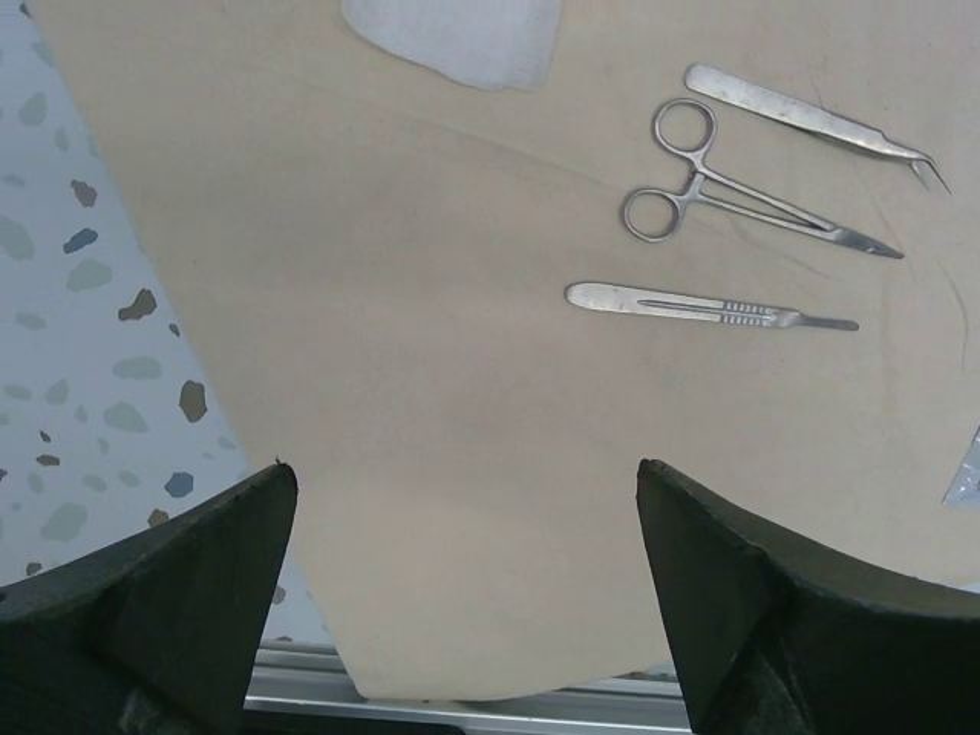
How far must the jaws travel forward to reach the level of the sheet at (369, 228), in cm? A rough figure will do.
13
do i go right to grab the sheet at (369, 228)?
no
